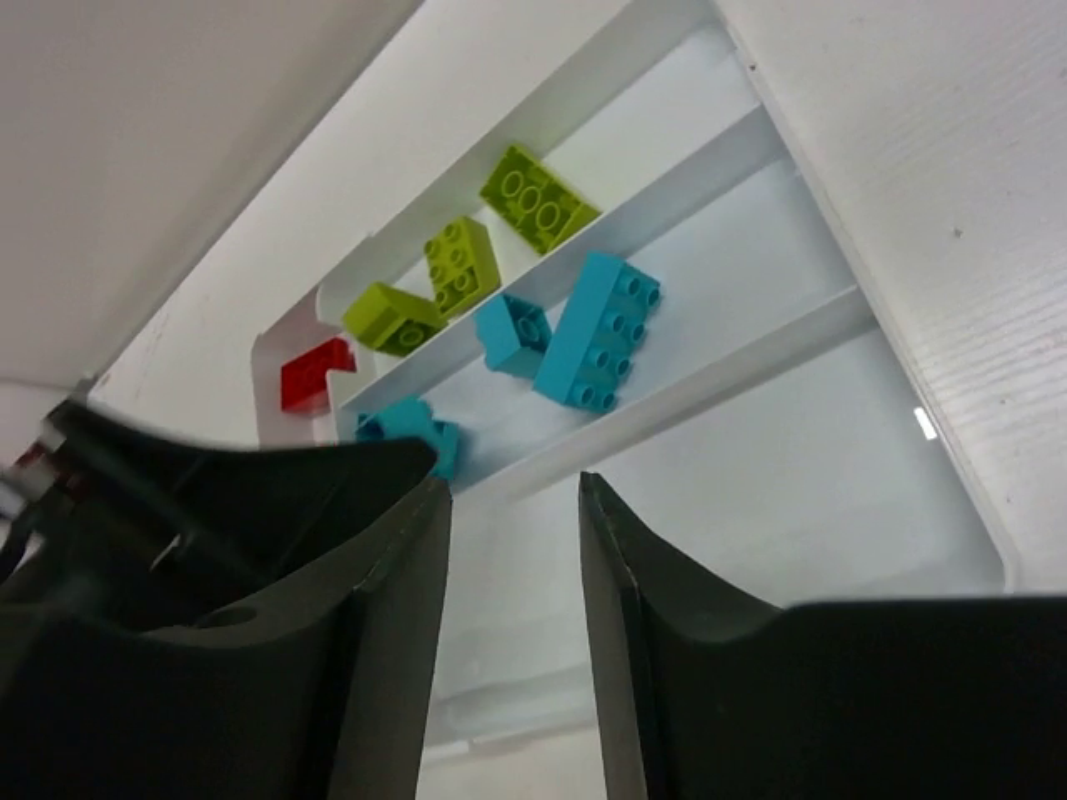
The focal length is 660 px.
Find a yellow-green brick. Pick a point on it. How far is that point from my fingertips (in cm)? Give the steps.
Where the fingertips would meet: pixel (513, 490), depth ≈ 14.9 cm
Yellow-green brick: pixel (390, 320), depth ≈ 34.5 cm
Forward = object depth − fingertip depth = 34.5 − 14.9 = 19.6 cm
Right of the fingertips ≈ -7.1 cm
Down from the fingertips ≈ -6.3 cm
Distance = √(forward² + right² + down²) = √(19.6² + (-7.1)² + (-6.3)²) = 21.8 cm
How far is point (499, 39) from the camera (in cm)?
38.1
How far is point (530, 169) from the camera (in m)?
0.32
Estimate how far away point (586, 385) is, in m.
0.27
